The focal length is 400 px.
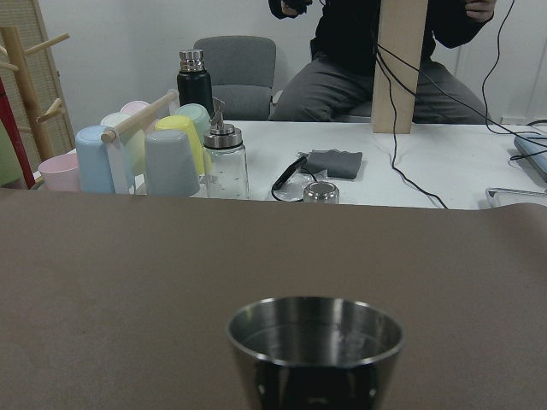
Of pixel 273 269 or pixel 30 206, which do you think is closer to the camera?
pixel 273 269

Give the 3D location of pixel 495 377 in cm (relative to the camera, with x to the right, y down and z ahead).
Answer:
(14.4, 11.0, 25.7)

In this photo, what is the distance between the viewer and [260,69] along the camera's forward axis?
2114 mm

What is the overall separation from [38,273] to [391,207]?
370 mm

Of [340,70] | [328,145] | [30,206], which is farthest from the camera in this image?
[340,70]

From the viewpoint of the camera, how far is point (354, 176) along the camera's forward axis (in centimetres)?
78.1

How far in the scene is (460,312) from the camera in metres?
0.309

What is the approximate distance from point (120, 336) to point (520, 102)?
2467mm

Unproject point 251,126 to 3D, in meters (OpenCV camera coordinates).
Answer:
(-0.062, -0.226, 1.115)

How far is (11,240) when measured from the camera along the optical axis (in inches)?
16.45

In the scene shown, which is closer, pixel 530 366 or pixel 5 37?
pixel 530 366

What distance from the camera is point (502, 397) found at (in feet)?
0.801

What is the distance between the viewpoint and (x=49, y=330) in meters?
0.302

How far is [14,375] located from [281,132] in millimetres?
871

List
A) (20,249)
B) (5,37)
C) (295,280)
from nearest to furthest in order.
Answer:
(295,280)
(20,249)
(5,37)

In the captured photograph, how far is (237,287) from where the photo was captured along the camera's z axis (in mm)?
343

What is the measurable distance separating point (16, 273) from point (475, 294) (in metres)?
0.406

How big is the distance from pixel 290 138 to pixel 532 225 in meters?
0.662

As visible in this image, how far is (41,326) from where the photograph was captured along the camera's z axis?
1.004 ft

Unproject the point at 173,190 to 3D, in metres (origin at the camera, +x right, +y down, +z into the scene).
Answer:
(-0.136, -0.022, 0.537)

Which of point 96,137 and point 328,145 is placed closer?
point 96,137

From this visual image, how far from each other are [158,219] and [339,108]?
942mm

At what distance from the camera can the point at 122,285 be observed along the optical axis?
34.8cm
